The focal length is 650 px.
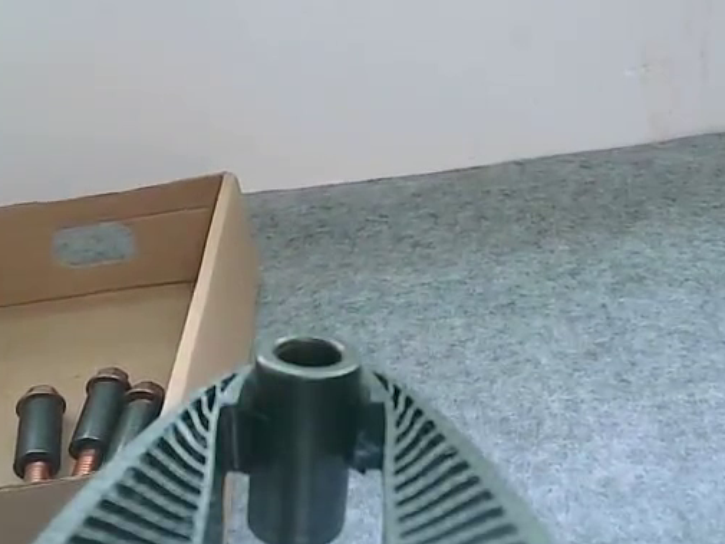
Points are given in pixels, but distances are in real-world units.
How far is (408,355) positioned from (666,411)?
0.389 ft

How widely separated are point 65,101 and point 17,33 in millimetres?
48

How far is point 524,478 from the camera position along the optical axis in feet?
0.822

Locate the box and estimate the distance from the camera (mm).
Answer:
(220, 286), 290 mm

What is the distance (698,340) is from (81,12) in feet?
1.300

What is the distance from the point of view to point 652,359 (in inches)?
11.48

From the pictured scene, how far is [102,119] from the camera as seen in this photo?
44.8 centimetres

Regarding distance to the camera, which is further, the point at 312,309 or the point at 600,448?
the point at 312,309

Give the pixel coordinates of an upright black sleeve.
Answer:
(300,487)

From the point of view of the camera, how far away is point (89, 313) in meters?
0.397

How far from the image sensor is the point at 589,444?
26.0cm

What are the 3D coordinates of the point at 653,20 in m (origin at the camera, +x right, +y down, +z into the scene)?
(0.183, -0.158, 0.403)

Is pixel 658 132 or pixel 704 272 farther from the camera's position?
pixel 658 132

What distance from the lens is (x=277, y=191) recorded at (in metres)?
0.490

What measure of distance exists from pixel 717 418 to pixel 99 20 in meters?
0.404

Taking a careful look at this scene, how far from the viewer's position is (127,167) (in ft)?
1.539

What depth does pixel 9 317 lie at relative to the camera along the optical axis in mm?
408

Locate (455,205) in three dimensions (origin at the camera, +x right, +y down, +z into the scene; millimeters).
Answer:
(63, -45, 436)

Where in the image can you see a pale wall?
(371,42)

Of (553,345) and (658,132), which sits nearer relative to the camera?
(553,345)
